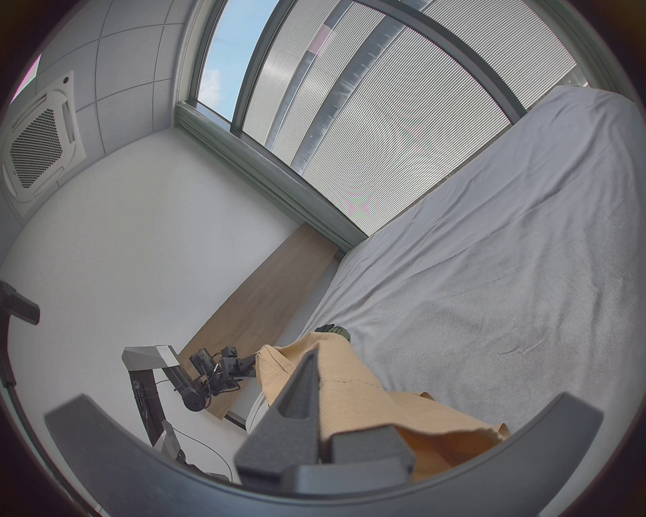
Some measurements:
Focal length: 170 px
Verify: the surface at (434,294) has smaller depth from the camera than the surface at (195,151). Yes or no? Answer: yes
Camera-to-surface at (360,107) range (inches)? Answer: 34.9 in from the camera.
Which lies at the greater depth: the surface at (201,250) or the surface at (361,193)? Answer: The surface at (361,193).
The surface at (210,325) or the surface at (216,166): which one is farther away from the camera? Answer: It's the surface at (216,166).
distance the surface at (216,166) and the surface at (434,294)
Use inches. Answer: My estimate is 76.4 in.
